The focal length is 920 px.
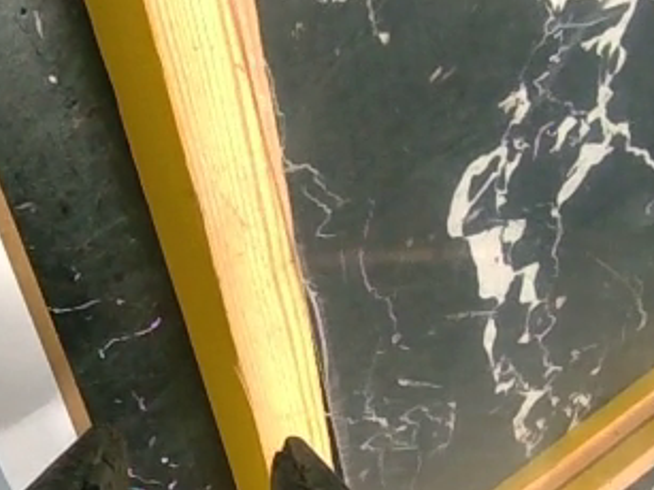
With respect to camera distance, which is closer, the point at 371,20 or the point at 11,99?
the point at 11,99

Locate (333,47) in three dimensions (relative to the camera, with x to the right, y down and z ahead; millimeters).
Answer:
(0, -33, 162)

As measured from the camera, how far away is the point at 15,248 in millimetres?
136

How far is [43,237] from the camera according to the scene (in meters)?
0.14

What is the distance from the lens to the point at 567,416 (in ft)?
1.01

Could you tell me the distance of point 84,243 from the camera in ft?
0.48

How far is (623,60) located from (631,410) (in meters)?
0.14

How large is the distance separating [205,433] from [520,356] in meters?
0.11

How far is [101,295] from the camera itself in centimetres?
15.5

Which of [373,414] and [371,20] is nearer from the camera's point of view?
[371,20]

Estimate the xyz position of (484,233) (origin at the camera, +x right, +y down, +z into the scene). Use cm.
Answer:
(3.6, -0.2, 22.1)

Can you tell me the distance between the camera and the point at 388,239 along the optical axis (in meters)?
0.20

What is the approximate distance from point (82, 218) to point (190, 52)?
3.7 cm

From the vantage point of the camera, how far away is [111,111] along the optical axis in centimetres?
13.9

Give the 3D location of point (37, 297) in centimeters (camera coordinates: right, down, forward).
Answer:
(-4.6, 0.8, 14.3)

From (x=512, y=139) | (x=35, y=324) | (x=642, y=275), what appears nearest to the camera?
(x=35, y=324)

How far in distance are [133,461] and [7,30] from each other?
94 mm

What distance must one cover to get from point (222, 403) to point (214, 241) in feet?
0.16

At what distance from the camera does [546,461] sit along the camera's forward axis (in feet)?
1.01

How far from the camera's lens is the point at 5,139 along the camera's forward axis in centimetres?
12.9

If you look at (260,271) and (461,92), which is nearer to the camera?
(260,271)

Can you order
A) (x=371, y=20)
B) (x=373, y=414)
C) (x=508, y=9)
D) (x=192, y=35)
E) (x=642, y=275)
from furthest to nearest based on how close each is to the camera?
(x=642, y=275)
(x=373, y=414)
(x=508, y=9)
(x=371, y=20)
(x=192, y=35)
